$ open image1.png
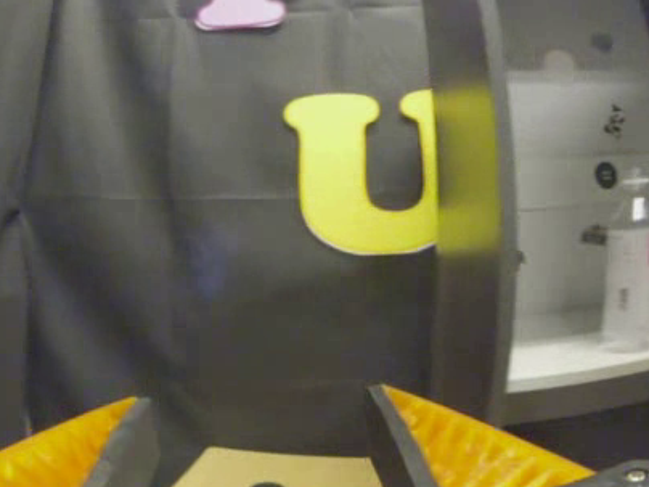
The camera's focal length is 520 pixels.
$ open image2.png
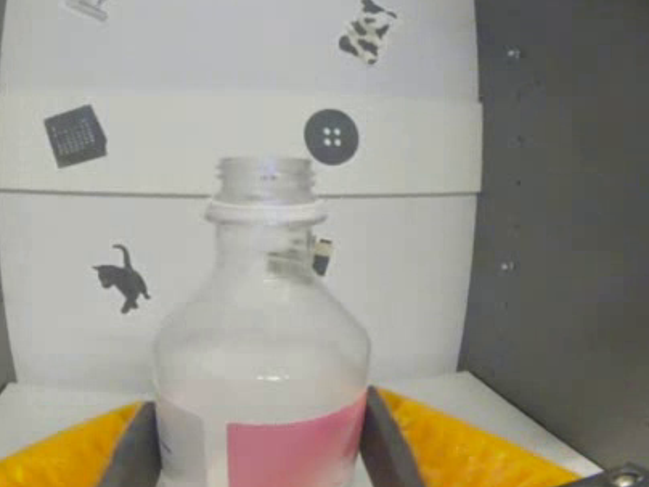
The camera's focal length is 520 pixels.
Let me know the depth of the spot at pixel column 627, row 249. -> Around 253mm.
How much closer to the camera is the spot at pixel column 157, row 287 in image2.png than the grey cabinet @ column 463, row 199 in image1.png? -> 200mm.
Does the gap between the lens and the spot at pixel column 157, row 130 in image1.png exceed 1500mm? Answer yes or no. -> No.
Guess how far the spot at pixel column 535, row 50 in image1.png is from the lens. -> Around 720mm.
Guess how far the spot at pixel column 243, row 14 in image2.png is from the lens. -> Around 340mm.
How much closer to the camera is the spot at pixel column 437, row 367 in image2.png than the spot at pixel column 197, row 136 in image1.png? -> 507mm.
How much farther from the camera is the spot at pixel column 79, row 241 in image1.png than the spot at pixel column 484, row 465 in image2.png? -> 823mm.
